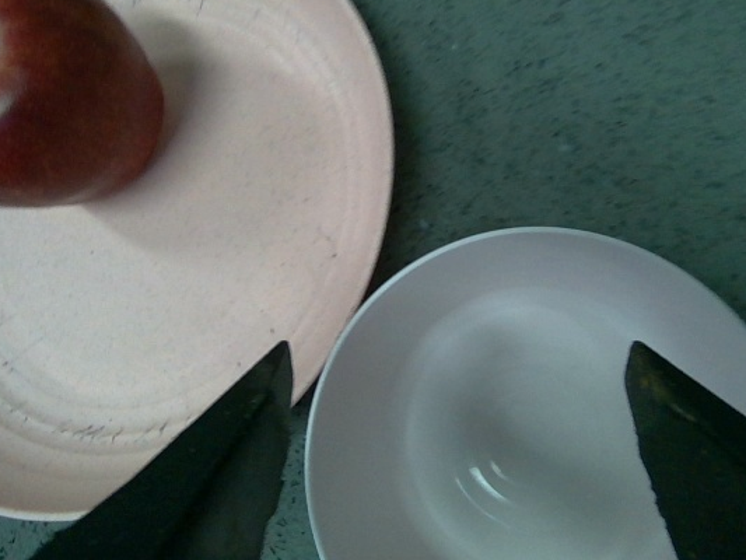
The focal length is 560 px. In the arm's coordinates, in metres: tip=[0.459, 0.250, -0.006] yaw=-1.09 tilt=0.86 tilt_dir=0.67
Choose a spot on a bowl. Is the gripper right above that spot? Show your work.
Bowl: pixel (515, 408)
Where the gripper would land: (481, 381)
Error right in the image: about 0.011 m
Error up in the image: about -0.008 m
Image right, in the arm's axes = (cos(yaw), sin(yaw)) = (cos(-1.09), sin(-1.09)) = (0.462, -0.887)
Image up, in the arm's axes = (-sin(yaw), cos(yaw)) = (0.887, 0.462)
Move = error right * image right + error up * image up = 0.011 * (0.462, -0.887) + (-0.008) * (0.887, 0.462) = (-0.002, -0.013) m
Target = tip + move = (0.459, 0.250) + (-0.002, -0.013) = (0.457, 0.237) m
Distance to move = sqrt((-0.002)^2 + (-0.013)^2) = 0.013 m
Lined up (within 0.02 m)? 0.013 < 0.02, so yes
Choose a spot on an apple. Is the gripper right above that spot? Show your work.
Apple: pixel (46, 84)
Where the gripper would land: (481, 381)
Error right in the image: about -0.118 m
Error up in the image: about 0.079 m
Image right, in the arm's axes = (cos(yaw), sin(yaw)) = (cos(-1.09), sin(-1.09)) = (0.462, -0.887)
Image up, in the arm's axes = (-sin(yaw), cos(yaw)) = (0.887, 0.462)
Move = error right * image right + error up * image up = -0.118 * (0.462, -0.887) + 0.079 * (0.887, 0.462) = (0.016, 0.141) m
Target = tip + move = (0.459, 0.250) + (0.016, 0.141) = (0.475, 0.391) m
Distance to move = sqrt(0.016^2 + 0.141^2) = 0.142 m
Lined up (within 0.02 m)? 0.142 >= 0.02, so no
